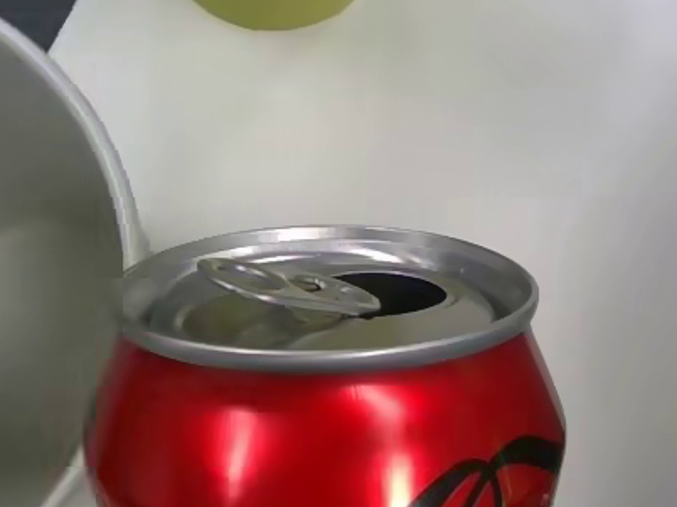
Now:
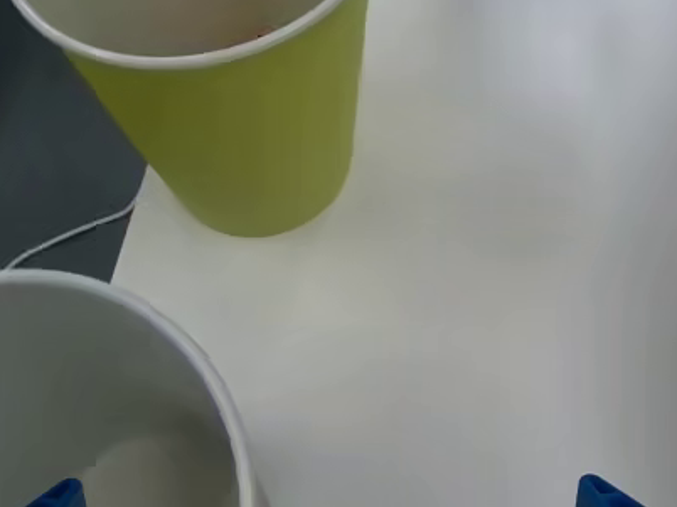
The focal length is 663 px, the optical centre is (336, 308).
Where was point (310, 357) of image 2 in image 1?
[267, 173]
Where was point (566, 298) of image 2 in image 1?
[558, 188]
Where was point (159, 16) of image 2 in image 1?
out of view
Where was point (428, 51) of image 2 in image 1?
out of view
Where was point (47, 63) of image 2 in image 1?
out of view
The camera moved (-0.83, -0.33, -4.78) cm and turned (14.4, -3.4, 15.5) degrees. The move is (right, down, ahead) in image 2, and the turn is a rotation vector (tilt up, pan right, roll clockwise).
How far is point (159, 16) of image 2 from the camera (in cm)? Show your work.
In image 1: out of view, so can't triangulate
Estimated depth: about 48.0 cm
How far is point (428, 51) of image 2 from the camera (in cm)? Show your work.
In image 1: out of view, so can't triangulate
Estimated depth: about 62.0 cm
